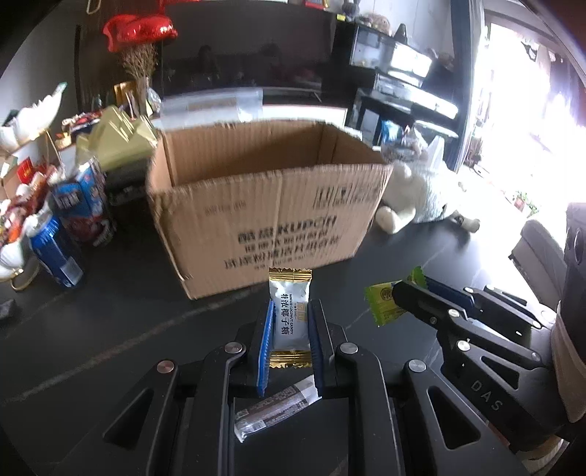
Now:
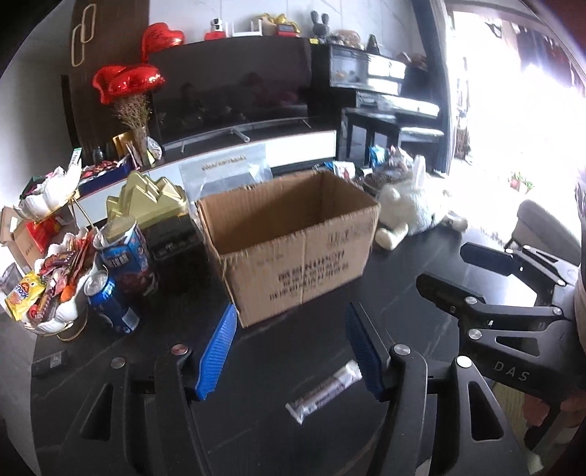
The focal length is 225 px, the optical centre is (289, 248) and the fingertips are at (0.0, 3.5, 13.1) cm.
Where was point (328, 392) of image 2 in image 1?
[284, 408]
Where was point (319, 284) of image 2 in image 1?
[297, 258]
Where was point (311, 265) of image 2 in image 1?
[287, 228]
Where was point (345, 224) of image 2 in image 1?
[343, 178]
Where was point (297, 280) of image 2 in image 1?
[266, 246]
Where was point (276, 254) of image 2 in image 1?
[235, 200]
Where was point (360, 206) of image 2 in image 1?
[367, 161]
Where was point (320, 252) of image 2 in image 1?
[302, 211]
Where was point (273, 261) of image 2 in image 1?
[231, 211]
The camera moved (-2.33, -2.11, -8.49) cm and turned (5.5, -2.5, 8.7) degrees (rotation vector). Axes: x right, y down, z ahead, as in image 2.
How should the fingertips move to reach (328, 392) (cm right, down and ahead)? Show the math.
Match in image 1: (284, 408)
Lens distortion: large, but it mostly cancels out here
With the camera's turn undone = (284, 408) rotated by (-5.5, 2.5, -8.7) degrees = (322, 441)
Shift in y = 441 - 392 = 49 px
Pixels from centre = 441 - 248 = 193 px
Depth = (focal length · move down - pixels from centre · move ahead) / shift = (225 · (-2.11) - 193 · (-8.49)) / 49 = (-474.75 - (-1638.57)) / 49 = 1163.82 / 49 = 23.8 cm
Right of the camera ≈ 4.8 cm
Down from the camera ≈ 18.0 cm
Offset = (right, down, depth) - fingertips = (4.8, 18.0, 23.8) - (0.0, 3.5, 13.1) = (4.8, 14.5, 10.7) cm
If I closed now, would that point be between the fingertips? no
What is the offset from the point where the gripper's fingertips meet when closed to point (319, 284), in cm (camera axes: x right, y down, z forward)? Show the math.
Match in image 1: (297, 258)
Lens distortion: small
With the camera's turn undone = (297, 258) rotated by (-5.5, 2.5, -8.7) degrees = (310, 278)
Shift in x = 310 - 319 = -9 px, too small to triangulate
Depth ≈ 34.4 cm
Right of the camera = (x - centre x) · depth / focal length = (319 - 289) · 34.4 / 225 = 4.6 cm
Down from the camera = (y - centre y) · depth / focal length = (284 - 248) · 34.4 / 225 = 5.5 cm
Offset = (right, down, depth) - fingertips = (4.6, 5.5, 34.4) - (0.0, 3.5, 13.1) = (4.6, 2.0, 21.3) cm
If I closed now, would that point be between the fingertips? no
